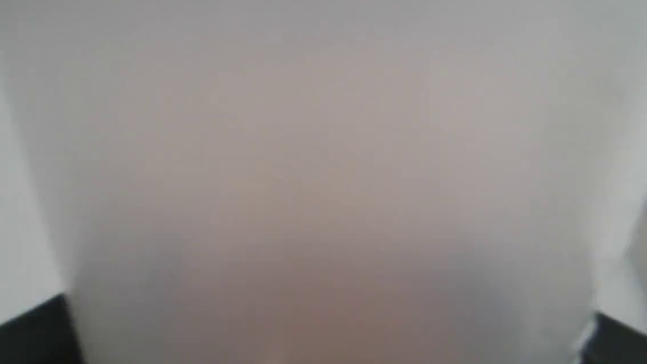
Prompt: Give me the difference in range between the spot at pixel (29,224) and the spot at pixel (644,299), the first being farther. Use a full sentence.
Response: Subtracting the depth of the spot at pixel (644,299) from that of the spot at pixel (29,224) gives 3.9cm.

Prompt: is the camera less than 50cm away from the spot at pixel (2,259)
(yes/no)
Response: Yes

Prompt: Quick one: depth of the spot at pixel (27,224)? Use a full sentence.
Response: The range from the camera to the spot at pixel (27,224) is 23.4cm.

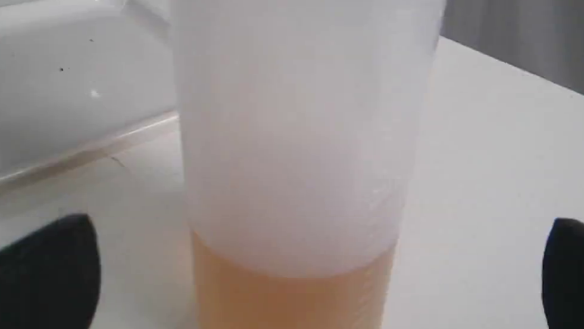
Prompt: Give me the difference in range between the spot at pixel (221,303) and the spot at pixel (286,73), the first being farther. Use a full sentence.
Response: Subtracting the depth of the spot at pixel (286,73) from that of the spot at pixel (221,303) gives 5.3cm.

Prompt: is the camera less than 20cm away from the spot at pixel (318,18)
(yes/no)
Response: Yes

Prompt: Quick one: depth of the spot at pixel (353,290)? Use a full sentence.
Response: The range from the camera to the spot at pixel (353,290) is 15.6cm.

